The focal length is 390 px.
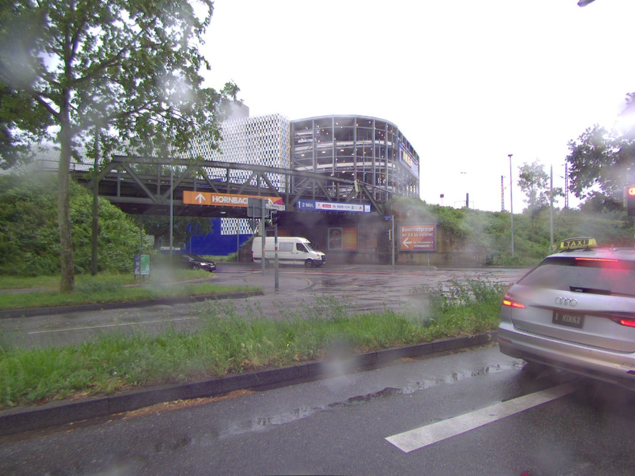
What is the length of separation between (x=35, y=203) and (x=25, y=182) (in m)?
1.69

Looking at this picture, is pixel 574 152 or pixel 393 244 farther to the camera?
pixel 574 152

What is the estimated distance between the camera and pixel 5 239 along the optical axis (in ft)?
65.5

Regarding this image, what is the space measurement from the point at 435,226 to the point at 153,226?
44.4 m

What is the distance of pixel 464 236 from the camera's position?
39167 millimetres

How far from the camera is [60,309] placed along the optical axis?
32.1ft

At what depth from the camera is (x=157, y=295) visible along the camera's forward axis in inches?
453

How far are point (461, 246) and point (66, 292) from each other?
117ft

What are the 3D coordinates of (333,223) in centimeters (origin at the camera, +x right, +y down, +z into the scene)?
(176, -154, 4422)

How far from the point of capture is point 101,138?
15.8 meters

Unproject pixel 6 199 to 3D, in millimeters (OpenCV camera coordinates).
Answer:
(-18903, -2231, 23278)

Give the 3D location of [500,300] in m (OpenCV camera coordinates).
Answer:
(2.08, 0.69, 4.50)

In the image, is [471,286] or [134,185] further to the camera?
[134,185]

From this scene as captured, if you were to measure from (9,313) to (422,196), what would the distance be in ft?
134

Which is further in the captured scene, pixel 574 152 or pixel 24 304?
pixel 574 152

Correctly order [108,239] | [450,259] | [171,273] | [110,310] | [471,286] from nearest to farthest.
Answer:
[471,286] → [110,310] → [171,273] → [108,239] → [450,259]

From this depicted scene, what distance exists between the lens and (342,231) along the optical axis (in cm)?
4395

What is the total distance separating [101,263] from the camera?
21.0 metres

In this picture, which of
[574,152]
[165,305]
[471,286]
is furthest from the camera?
[574,152]

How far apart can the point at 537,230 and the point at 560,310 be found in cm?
5216

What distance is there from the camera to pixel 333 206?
129ft

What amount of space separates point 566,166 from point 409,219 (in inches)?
1445

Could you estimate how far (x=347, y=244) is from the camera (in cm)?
4369
